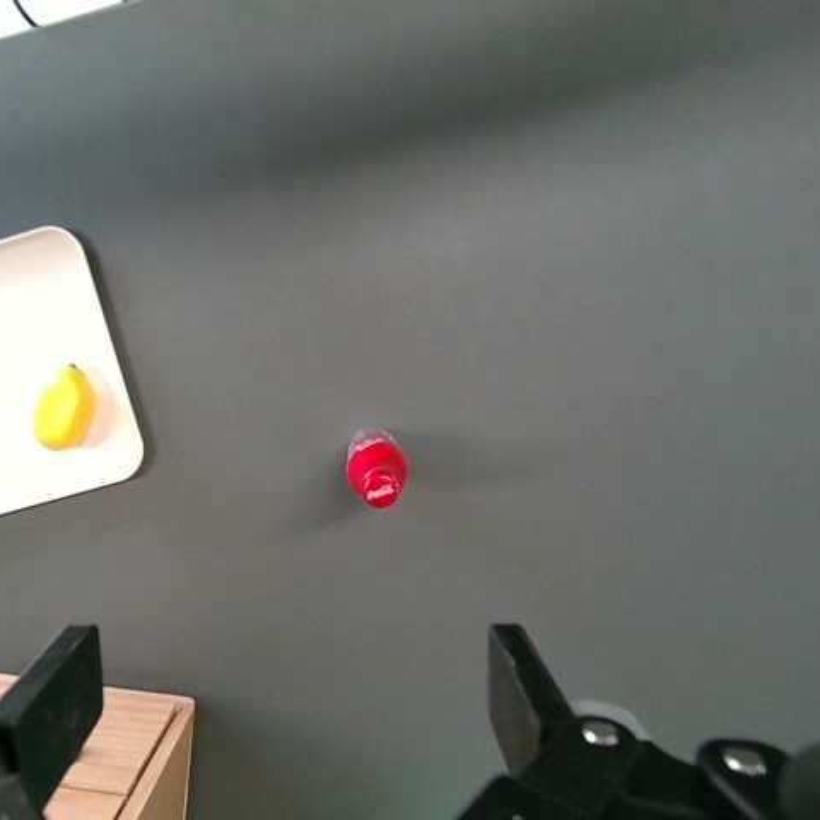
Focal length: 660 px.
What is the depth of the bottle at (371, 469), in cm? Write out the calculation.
True size ~ 5.1 cm
Edge pixels: (347, 469), (407, 469)
Size in the image = 407 - 347 = 60 px
Depth = focal length * true size / size in the image = 660 * 5.1 / 60 = 56.1 cm
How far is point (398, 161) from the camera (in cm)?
65.1
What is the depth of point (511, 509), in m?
0.677
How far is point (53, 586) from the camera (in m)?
0.698
